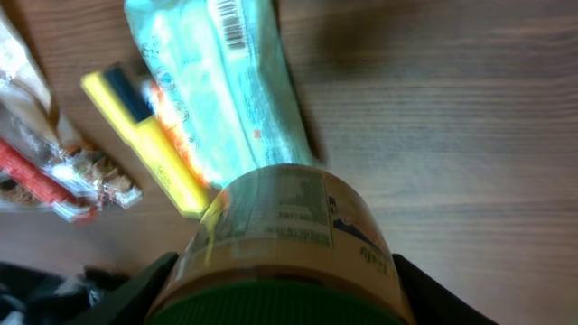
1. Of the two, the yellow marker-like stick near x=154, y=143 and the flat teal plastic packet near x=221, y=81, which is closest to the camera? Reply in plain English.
When the yellow marker-like stick near x=154, y=143 and the flat teal plastic packet near x=221, y=81 are compared by distance to the camera, the closer is the flat teal plastic packet.
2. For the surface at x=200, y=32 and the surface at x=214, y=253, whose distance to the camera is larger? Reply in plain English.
Of the surface at x=200, y=32 and the surface at x=214, y=253, the one with the larger depth is the surface at x=200, y=32.
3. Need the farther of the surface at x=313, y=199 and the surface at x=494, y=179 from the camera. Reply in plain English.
Out of the surface at x=313, y=199 and the surface at x=494, y=179, the one further from the camera is the surface at x=494, y=179.
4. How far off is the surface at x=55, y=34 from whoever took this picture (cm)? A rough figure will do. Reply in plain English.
The camera depth at the surface at x=55, y=34 is 20 cm.
